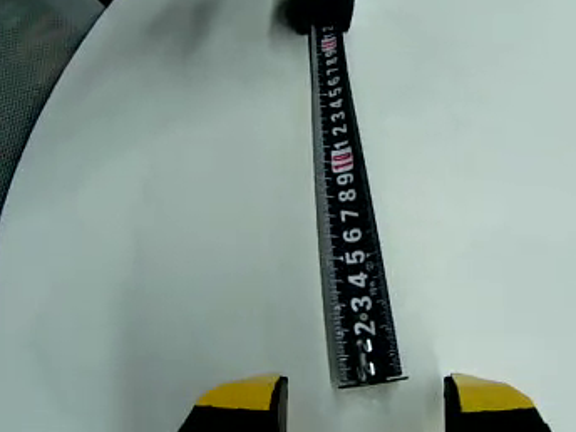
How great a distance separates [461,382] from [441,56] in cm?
20.8

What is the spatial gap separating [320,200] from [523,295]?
105mm

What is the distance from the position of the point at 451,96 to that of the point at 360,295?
0.139 meters

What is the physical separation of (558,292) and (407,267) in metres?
0.077

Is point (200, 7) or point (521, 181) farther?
point (200, 7)

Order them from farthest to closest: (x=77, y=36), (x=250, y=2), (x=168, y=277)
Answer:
(x=77, y=36)
(x=250, y=2)
(x=168, y=277)

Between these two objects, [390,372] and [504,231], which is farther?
[504,231]

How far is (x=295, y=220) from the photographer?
170 millimetres

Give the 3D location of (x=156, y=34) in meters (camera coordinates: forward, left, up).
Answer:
(0.276, 0.125, 0.159)

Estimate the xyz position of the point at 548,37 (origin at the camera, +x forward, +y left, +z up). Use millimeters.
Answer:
(211, -211, 154)

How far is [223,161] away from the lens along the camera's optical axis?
19.3 cm

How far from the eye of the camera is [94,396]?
0.145 metres

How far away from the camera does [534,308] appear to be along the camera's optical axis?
12.9cm

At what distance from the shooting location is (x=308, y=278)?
0.511ft

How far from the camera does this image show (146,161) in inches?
8.03

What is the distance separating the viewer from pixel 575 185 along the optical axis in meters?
0.151

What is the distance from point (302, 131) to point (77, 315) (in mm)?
163

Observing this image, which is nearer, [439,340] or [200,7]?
[439,340]

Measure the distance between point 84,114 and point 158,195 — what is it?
12.3cm

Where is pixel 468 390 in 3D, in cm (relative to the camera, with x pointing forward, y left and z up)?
(8.4, -4.9, -5.1)

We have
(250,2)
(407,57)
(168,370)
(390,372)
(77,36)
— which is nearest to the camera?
(390,372)

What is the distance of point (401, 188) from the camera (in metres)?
0.169

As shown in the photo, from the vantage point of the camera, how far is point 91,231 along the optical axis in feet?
0.618
